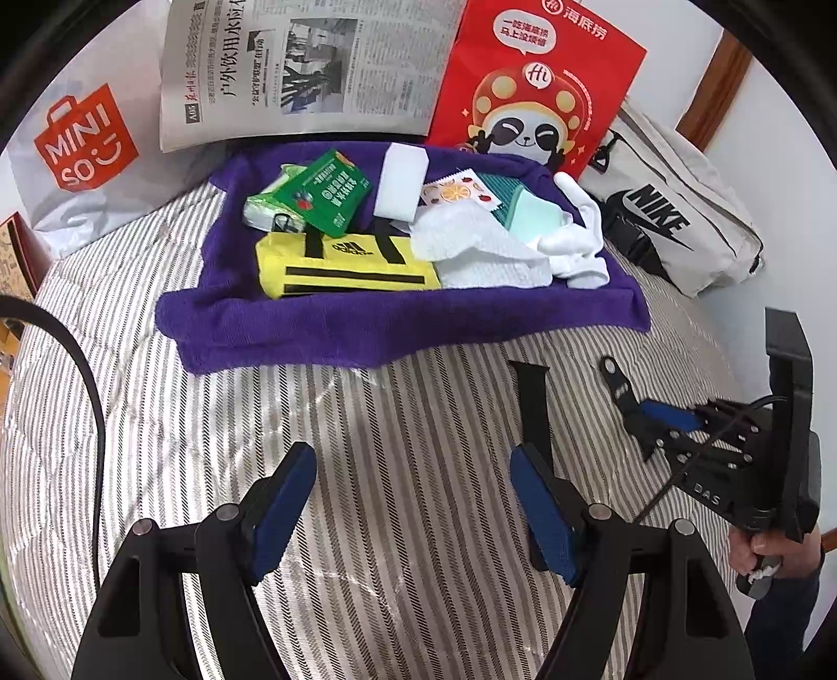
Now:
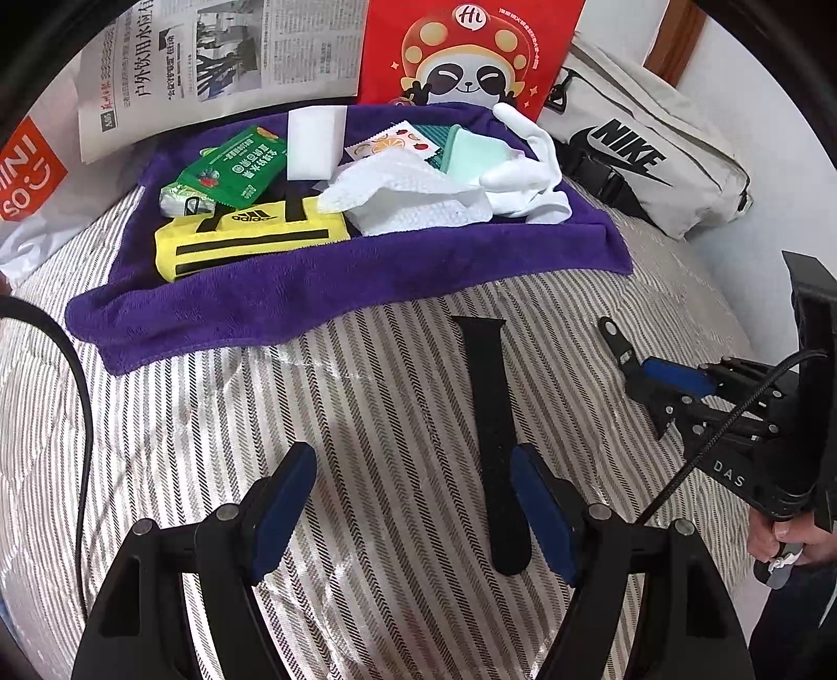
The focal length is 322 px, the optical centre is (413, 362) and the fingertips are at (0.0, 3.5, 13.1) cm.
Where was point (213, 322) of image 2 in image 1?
[313, 341]
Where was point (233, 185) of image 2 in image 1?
[324, 211]
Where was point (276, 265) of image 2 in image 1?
[384, 303]
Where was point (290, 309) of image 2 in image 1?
[387, 341]
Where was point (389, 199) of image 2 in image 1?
[472, 255]
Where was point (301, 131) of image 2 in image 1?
[394, 174]
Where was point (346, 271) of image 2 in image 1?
[438, 316]
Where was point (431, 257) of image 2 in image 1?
[503, 311]
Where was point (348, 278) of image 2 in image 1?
[439, 321]
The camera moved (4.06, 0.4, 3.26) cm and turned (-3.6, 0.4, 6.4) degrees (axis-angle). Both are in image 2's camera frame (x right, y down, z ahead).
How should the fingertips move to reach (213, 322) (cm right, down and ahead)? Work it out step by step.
Same point in image 1: (313, 341)
Lens distortion: too large to triangulate
Depth ~ 13.1 cm
Right of the camera ~ -9.5 cm
Down from the camera ~ -1.9 cm
From the fingertips = (right, down, depth) - fingertips = (-9.5, -1.9, 13.1) - (0.0, 3.5, 13.1) = (-9.5, -5.4, 0.0) cm
Would closing now pinch that exact spot? no
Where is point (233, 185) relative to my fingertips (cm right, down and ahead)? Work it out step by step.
Same point in image 1: (324, 211)
Lens distortion: too large to triangulate
Depth ~ 15.7 cm
Right of the camera ~ -11.4 cm
Down from the camera ~ -11.2 cm
From the fingertips = (right, down, depth) - fingertips = (-11.4, -11.2, 15.7) - (0.0, 3.5, 13.1) = (-11.4, -14.7, 2.6) cm
Would closing now pinch that exact spot? no
